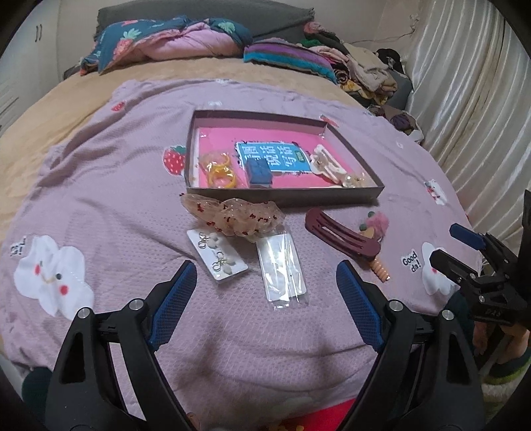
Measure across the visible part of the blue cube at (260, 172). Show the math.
Real span ≈ 3.4 cm
Edge pixels: (246, 172), (271, 172)
Apparent span = 271 − 246 = 25 px
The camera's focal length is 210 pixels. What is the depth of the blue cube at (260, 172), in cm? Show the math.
Depth = focal length × real span ÷ apparent span = 210 × 3.4 ÷ 25 = 28.6 cm
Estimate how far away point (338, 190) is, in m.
0.269
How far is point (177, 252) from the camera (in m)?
0.199
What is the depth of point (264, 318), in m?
0.176
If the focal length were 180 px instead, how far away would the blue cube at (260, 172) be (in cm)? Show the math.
Depth = focal length × real span ÷ apparent span = 180 × 3.4 ÷ 25 = 24.5 cm
